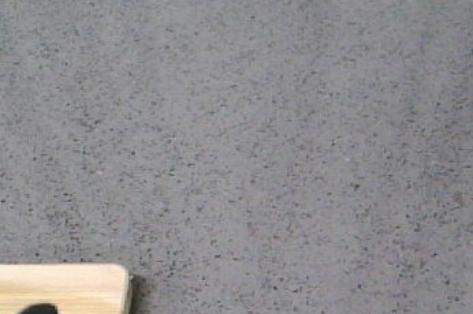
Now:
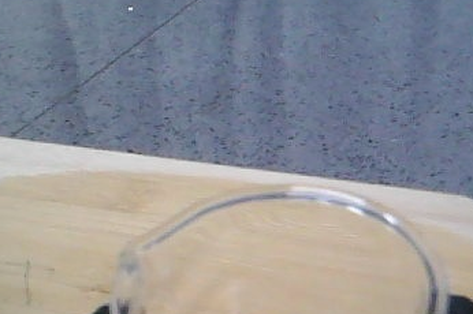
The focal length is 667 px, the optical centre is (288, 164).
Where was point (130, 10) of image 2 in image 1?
out of view
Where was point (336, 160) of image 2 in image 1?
[39, 220]
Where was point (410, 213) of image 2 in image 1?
[78, 289]
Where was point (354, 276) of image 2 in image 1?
out of view
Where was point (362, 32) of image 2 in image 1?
[63, 53]
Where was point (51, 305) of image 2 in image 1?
out of view
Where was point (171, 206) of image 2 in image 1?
out of view
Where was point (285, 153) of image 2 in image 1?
out of view
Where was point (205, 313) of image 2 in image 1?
out of view
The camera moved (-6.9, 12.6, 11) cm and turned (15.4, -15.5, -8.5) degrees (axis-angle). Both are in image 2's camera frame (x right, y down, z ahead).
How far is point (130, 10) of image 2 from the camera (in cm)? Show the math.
In image 1: out of view, so can't triangulate
Estimated depth: about 46.5 cm
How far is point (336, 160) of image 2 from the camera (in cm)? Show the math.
In image 1: (39, 220)
Lens distortion: small
With the camera's turn undone = (39, 220) rotated by (-15.4, 15.5, 8.5) degrees = (204, 375)
Disparity in y = 375 - 160 = 215 px
Pixels from centre = 375 - 164 = 211 px
Depth = (focal length * move down - pixels from centre * move ahead) / disparity = (667 * 12.6 - 211 * 11) / 215 = (8404.2 - 2321) / 215 = 6083.2 / 215 = 28.3 cm
